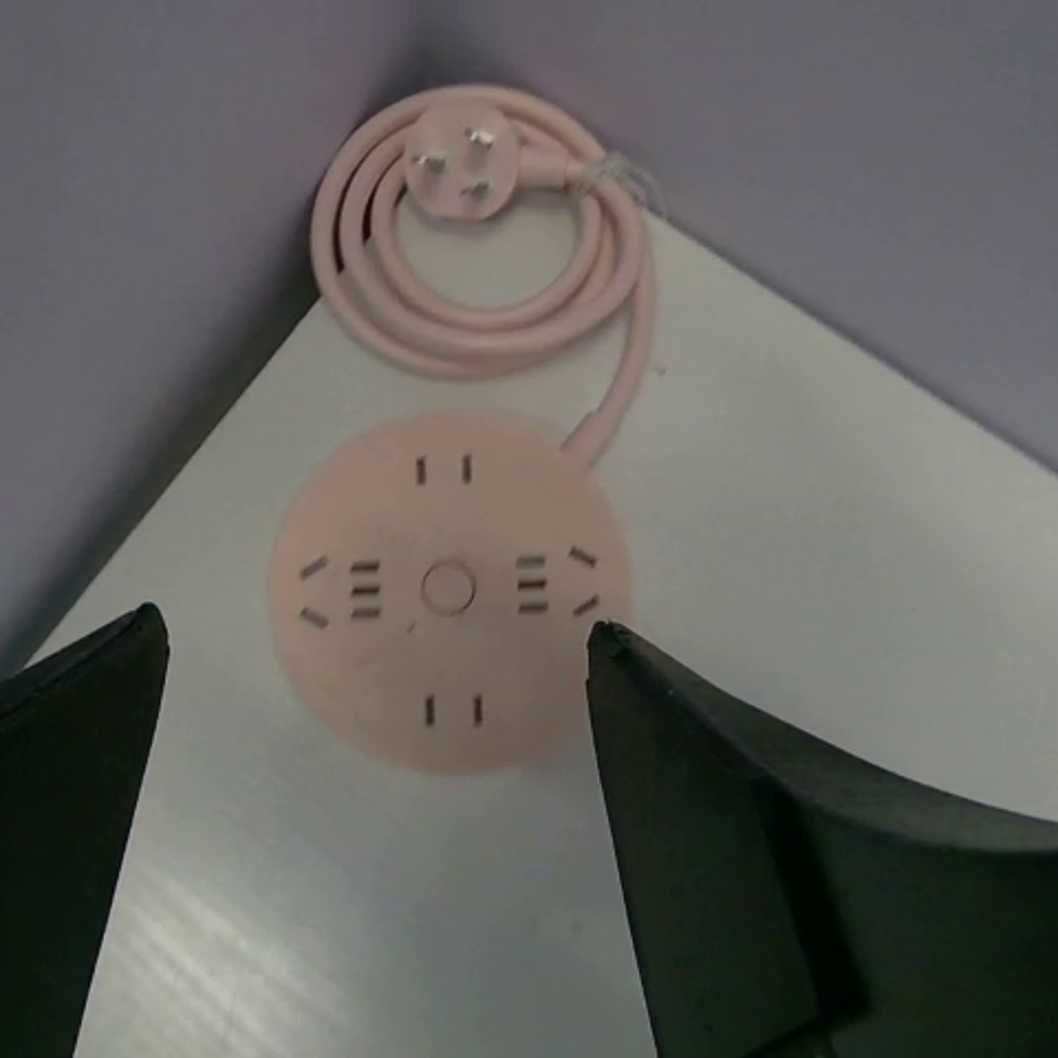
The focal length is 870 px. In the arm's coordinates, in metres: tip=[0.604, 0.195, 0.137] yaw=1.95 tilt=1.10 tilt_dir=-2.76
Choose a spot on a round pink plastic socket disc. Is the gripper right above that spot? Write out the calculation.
Round pink plastic socket disc: at (450, 589)
Where the gripper would land: (392, 673)
Error right in the image ~ 0.016 m
Error up in the image ~ 0.024 m
Image right, in the arm's axes = (cos(yaw), sin(yaw)) = (cos(1.95), sin(1.95)) = (-0.370, 0.929)
Image up, in the arm's axes = (-sin(yaw), cos(yaw)) = (-0.929, -0.370)
Move = error right * image right + error up * image up = 0.016 * (-0.370, 0.929) + 0.024 * (-0.929, -0.370) = (-0.028, 0.006) m
New position = tip + move = (0.604, 0.195) + (-0.028, 0.006) = (0.576, 0.201) m
Distance to move = sqrt((-0.028)**2 + 0.006**2) = 0.029 m
Lined up (within 0.02 m)? 0.029 >= 0.02, so no
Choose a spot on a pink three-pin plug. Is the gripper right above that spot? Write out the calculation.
Pink three-pin plug: at (468, 170)
Where the gripper would land: (392, 673)
Error right in the image ~ 0.021 m
Error up in the image ~ 0.153 m
Image right, in the arm's axes = (cos(yaw), sin(yaw)) = (cos(1.95), sin(1.95)) = (-0.370, 0.929)
Image up, in the arm's axes = (-sin(yaw), cos(yaw)) = (-0.929, -0.370)
Move = error right * image right + error up * image up = 0.021 * (-0.370, 0.929) + 0.153 * (-0.929, -0.370) = (-0.150, -0.037) m
New position = tip + move = (0.604, 0.195) + (-0.150, -0.037) = (0.454, 0.158) m
Distance to move = sqrt((-0.150)**2 + (-0.037)**2) = 0.154 m
Lined up (within 0.02 m)? 0.154 >= 0.02, so no
